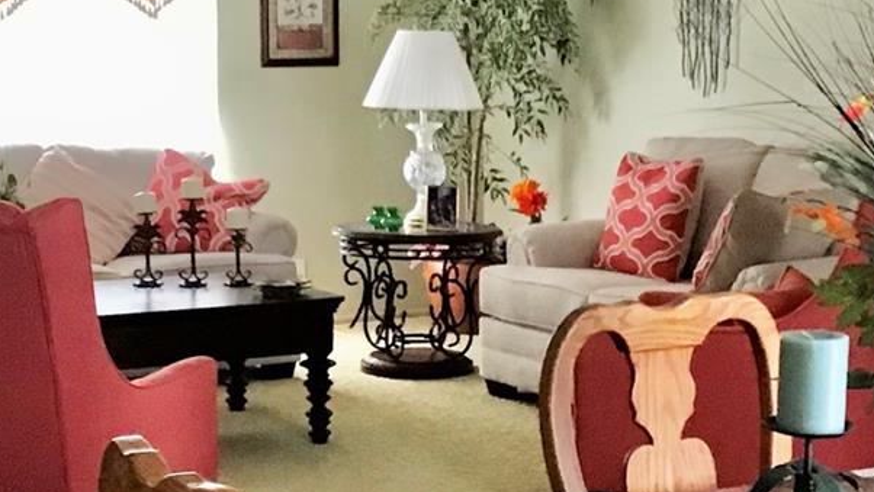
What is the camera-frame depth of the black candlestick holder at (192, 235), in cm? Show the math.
Opposite edges: (192, 198), (192, 289)
Physical size across the line of sight ≈ 32.4 cm
Size in the image = 289 - 198 = 91 px
Focal length ≈ 2080 px
Distance from the camera = focal length * physical size / size in the image = 2080 * 32.4 / 91 = 740.6 cm
